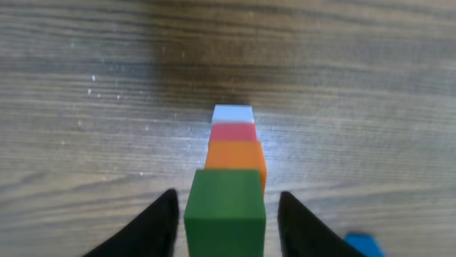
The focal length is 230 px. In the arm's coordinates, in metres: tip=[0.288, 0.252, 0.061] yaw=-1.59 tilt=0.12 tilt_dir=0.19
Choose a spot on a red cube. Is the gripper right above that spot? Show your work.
Red cube: at (234, 131)
Going straight down, the gripper lands at: (227, 202)
Offset right in the image ≈ 0.002 m
Offset up in the image ≈ 0.017 m
Image right, in the arm's axes = (cos(yaw), sin(yaw)) = (cos(-1.59), sin(-1.59)) = (-0.019, -1.000)
Image up, in the arm's axes = (-sin(yaw), cos(yaw)) = (1.000, -0.019)
Move = offset right × image right + offset up × image up = 0.002 × (-0.019, -1.000) + 0.017 × (1.000, -0.019) = (0.017, -0.002) m
New position = tip + move = (0.288, 0.252) + (0.017, -0.002) = (0.305, 0.250) m
Length of the move = √(0.017² + (-0.002)²) = 0.017 m
Lined up (within 0.02 m)? 0.017 < 0.02, so yes
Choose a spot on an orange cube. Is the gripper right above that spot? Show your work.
Orange cube: at (239, 155)
Going straight down, the gripper lands at: (227, 202)
Offset right in the image ≈ 0.004 m
Offset up in the image ≈ 0.014 m
Image right, in the arm's axes = (cos(yaw), sin(yaw)) = (cos(-1.59), sin(-1.59)) = (-0.019, -1.000)
Image up, in the arm's axes = (-sin(yaw), cos(yaw)) = (1.000, -0.019)
Move = offset right × image right + offset up × image up = 0.004 × (-0.019, -1.000) + 0.014 × (1.000, -0.019) = (0.014, -0.004) m
New position = tip + move = (0.288, 0.252) + (0.014, -0.004) = (0.302, 0.248) m
Length of the move = √(0.014² + (-0.004)²) = 0.015 m
Lined up (within 0.02 m)? 0.015 < 0.02, so yes
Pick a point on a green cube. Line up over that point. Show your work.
Green cube: at (224, 209)
Going straight down, the gripper lands at: (227, 202)
Offset right in the image ≈ -0.001 m
Offset up in the image ≈ 0.012 m (measured in the arm's xy plane; from this camera angle, the point appears below the landing spot)
Image right, in the arm's axes = (cos(yaw), sin(yaw)) = (cos(-1.59), sin(-1.59)) = (-0.019, -1.000)
Image up, in the arm's axes = (-sin(yaw), cos(yaw)) = (1.000, -0.019)
Move = offset right × image right + offset up × image up = -0.001 × (-0.019, -1.000) + 0.012 × (1.000, -0.019) = (0.012, 0.001) m
New position = tip + move = (0.288, 0.252) + (0.012, 0.001) = (0.300, 0.253) m
Length of the move = √(0.012² + 0.001²) = 0.012 m
Lined up to begin with (within 0.02 m)? 0.012 < 0.02, so yes
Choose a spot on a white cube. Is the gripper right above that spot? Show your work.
White cube: at (233, 113)
Going straight down, the gripper lands at: (227, 202)
Offset right in the image ≈ 0.001 m
Offset up in the image ≈ 0.020 m
Image right, in the arm's axes = (cos(yaw), sin(yaw)) = (cos(-1.59), sin(-1.59)) = (-0.019, -1.000)
Image up, in the arm's axes = (-sin(yaw), cos(yaw)) = (1.000, -0.019)
Move = offset right × image right + offset up × image up = 0.001 × (-0.019, -1.000) + 0.020 × (1.000, -0.019) = (0.020, -0.001) m
New position = tip + move = (0.288, 0.252) + (0.020, -0.001) = (0.308, 0.251) m
Length of the move = √(0.020² + (-0.001)²) = 0.02002 m
Lined up (within 0.02 m)? 0.02002 ≥ 0.02, so no
